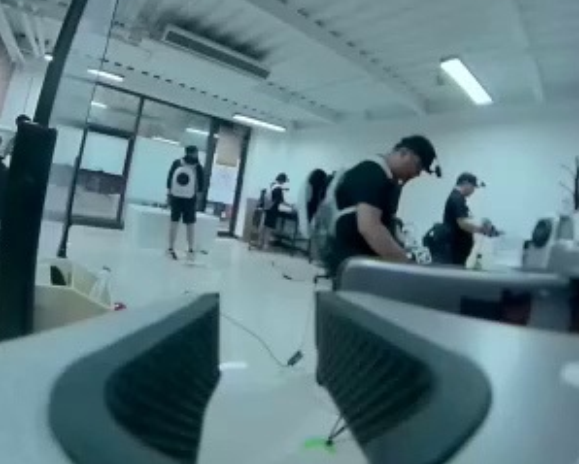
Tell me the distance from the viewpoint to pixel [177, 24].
about 218 cm
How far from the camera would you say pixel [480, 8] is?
about 159 cm
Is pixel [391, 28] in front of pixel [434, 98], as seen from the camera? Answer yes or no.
yes
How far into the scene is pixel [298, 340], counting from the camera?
about 208 cm
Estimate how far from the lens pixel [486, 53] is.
about 214 cm
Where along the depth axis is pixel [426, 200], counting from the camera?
about 335 cm
